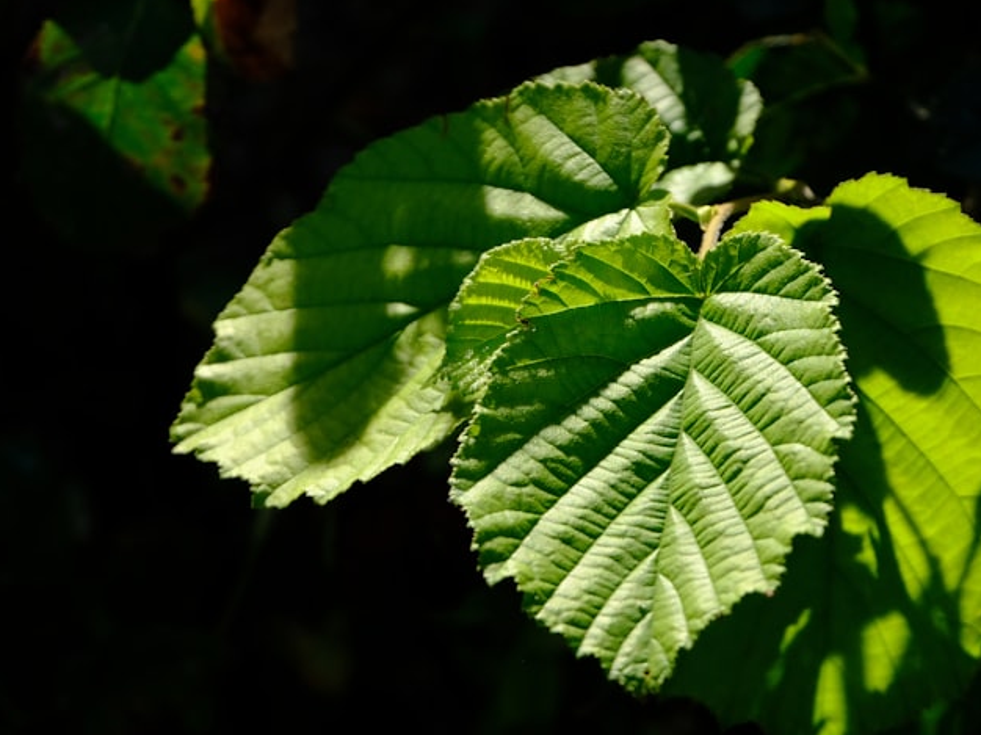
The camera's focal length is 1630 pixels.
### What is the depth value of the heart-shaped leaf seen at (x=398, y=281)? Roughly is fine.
26 centimetres.

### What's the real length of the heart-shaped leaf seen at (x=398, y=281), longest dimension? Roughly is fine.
9 centimetres.

